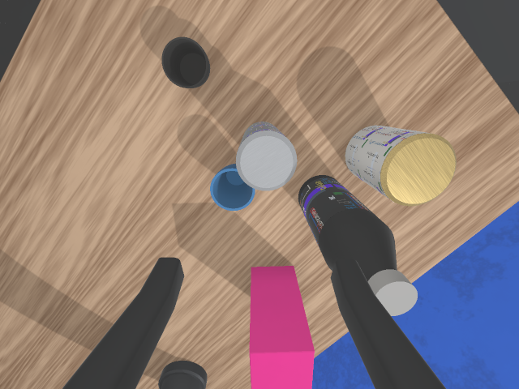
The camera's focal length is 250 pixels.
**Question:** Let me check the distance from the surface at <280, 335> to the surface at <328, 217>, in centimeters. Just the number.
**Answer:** 15.0

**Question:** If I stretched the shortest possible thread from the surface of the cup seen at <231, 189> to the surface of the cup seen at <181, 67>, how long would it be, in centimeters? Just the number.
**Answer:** 9.4

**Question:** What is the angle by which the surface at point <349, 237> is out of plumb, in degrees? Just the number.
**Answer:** 26

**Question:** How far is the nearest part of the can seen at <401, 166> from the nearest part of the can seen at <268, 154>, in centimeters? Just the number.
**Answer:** 8.8

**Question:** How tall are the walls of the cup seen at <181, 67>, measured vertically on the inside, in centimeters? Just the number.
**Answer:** 4.2

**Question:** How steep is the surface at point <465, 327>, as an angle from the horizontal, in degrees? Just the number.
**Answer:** 90

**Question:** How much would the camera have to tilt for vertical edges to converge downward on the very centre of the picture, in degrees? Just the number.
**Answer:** 20

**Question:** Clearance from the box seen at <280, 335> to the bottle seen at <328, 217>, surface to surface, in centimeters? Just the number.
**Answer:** 9.2

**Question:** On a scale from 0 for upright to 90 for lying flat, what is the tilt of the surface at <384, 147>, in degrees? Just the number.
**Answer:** 0

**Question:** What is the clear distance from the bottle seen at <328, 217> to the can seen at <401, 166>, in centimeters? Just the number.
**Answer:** 2.1

